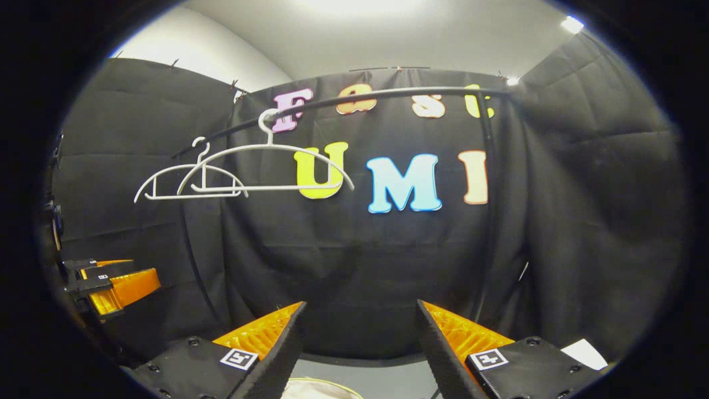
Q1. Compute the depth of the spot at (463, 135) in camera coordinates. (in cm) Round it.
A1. The spot at (463, 135) sits about 88 cm away.

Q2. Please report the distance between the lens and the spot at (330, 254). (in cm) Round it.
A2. Looks like 94 cm.

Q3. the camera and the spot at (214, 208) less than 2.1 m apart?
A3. Yes.

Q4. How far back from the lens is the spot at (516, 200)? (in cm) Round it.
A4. I'd say 75 cm.

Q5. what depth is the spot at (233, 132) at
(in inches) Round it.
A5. The spot at (233, 132) sits about 16 in away.

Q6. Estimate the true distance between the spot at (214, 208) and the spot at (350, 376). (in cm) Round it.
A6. I'd say 126 cm.

